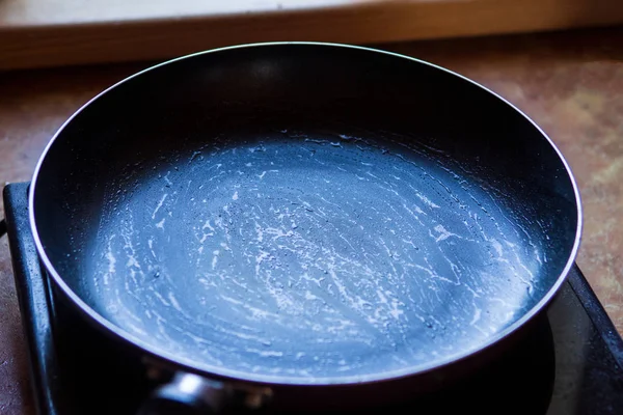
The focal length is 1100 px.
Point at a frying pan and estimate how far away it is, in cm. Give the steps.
Location: (303, 221)
Opposite edges: (33, 221), (577, 225)
Size in the image = sqrt((577 - 33)^2 + (225 - 221)^2) = 544 px
Real size: about 29.2 cm
Distance from the camera = focal length * real size / size in the image = 1100 * 29.2 / 544 = 59.0 cm
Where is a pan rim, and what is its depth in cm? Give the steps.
Location: (286, 378)
Opposite edges: (36, 245), (576, 253)
Size in the image = sqrt((576 - 36)^2 + (253 - 245)^2) = 540 px
Real size: about 22.8 cm
Distance from the camera = focal length * real size / size in the image = 1100 * 22.8 / 540 = 46.4 cm
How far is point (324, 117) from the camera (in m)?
0.673
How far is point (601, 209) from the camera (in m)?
0.701
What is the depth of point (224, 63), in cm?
66.2
